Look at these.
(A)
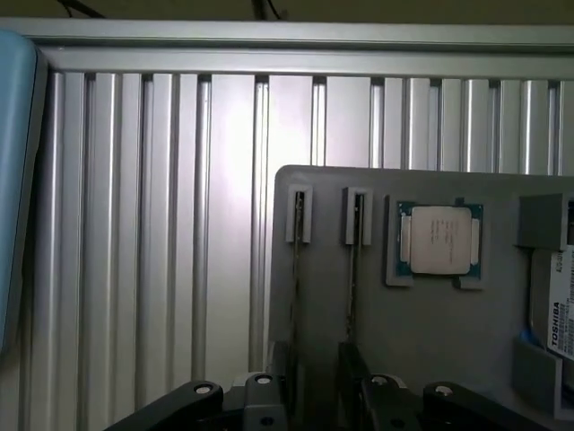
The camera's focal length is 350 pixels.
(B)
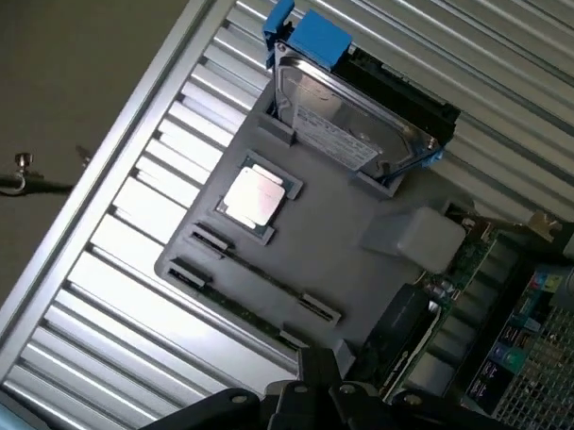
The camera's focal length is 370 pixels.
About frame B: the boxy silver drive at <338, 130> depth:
24.0 cm
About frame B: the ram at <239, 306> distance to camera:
32.1 cm
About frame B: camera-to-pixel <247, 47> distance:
34.4 cm
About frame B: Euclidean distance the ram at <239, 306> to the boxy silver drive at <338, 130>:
17.4 cm
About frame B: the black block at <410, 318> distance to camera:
26.6 cm
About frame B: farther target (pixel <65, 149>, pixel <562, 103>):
pixel <65, 149>
